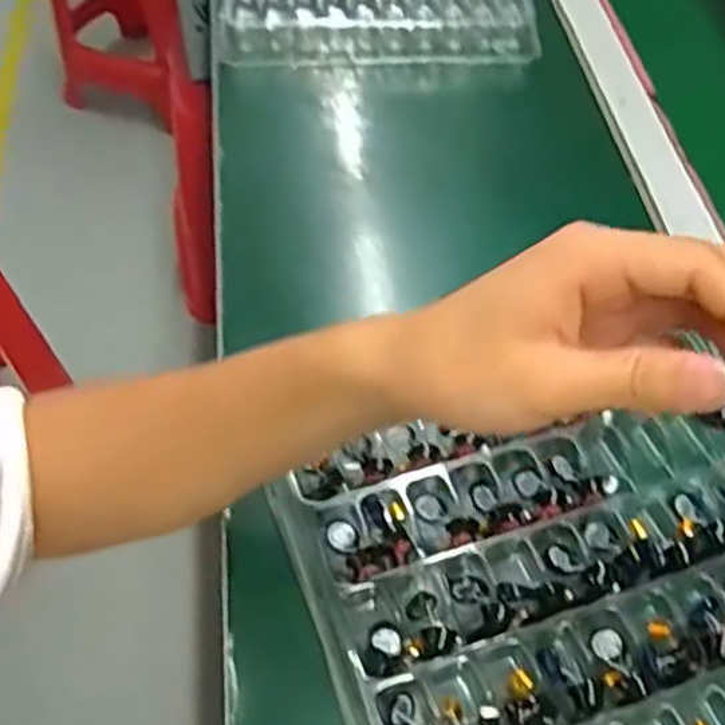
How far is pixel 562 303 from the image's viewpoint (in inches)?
11.60

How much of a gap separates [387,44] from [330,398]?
1.599 feet

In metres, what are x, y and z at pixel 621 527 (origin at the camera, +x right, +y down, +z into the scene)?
(0.127, 0.082, 0.412)

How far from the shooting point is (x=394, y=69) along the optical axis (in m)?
0.759

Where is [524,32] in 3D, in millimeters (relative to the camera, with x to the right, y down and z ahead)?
(138, -270, 750)

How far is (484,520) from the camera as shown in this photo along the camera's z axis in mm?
418

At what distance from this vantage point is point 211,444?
37.0 centimetres

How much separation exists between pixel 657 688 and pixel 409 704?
10.9 cm

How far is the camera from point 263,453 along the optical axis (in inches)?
14.44

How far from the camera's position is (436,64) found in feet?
2.478

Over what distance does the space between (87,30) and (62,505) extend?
2043 mm

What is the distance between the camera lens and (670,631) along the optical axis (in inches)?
14.80

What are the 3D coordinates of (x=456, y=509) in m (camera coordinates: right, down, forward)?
(0.047, 0.074, 0.423)

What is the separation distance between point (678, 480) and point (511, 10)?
0.481 meters

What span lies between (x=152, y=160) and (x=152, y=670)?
5.154ft

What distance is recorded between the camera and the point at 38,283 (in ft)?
6.863

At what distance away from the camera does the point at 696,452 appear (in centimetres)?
45.4
